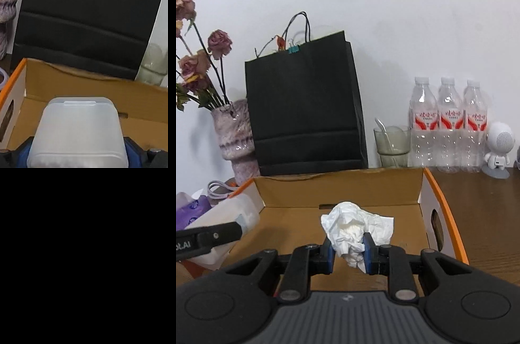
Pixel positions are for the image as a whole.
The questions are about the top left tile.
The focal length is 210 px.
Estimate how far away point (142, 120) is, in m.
0.368
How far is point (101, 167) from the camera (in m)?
0.106
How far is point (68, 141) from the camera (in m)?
0.118
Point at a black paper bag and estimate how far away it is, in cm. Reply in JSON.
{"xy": [92, 6], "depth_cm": 36.1}
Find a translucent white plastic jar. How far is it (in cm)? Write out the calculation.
Pixel: (77, 145)
Edge pixels: (31, 147), (125, 147)
Size in the image = 125 − 31 = 94 px
Actual size ≈ 5.4 cm
Distance = focal length × actual size / size in the image = 210 × 5.4 / 94 = 12.1 cm
